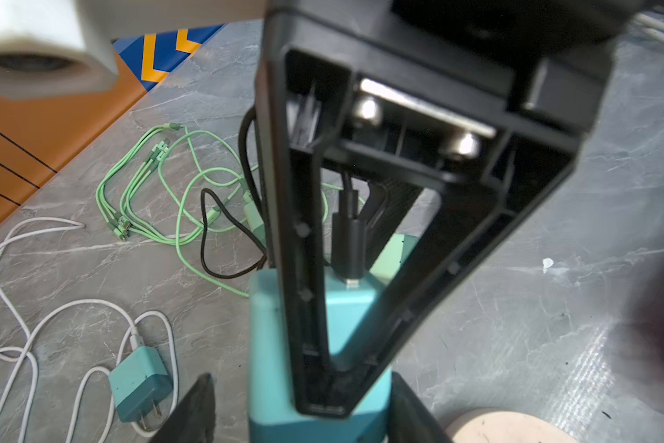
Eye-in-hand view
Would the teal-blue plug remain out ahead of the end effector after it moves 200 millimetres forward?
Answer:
no
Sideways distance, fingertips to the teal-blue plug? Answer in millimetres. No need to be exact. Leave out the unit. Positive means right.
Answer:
-140
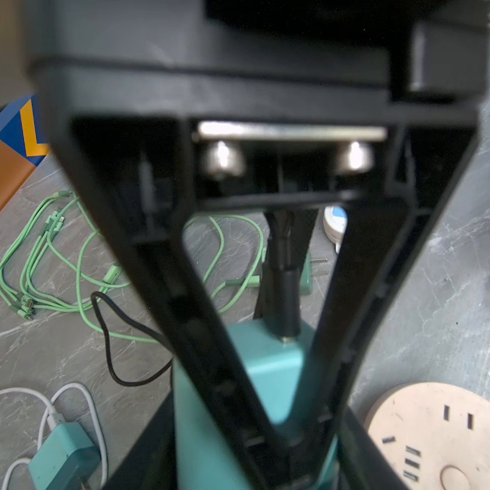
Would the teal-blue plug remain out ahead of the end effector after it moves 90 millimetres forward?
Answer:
no
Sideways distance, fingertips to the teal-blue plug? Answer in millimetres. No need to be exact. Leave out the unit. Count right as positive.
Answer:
-158
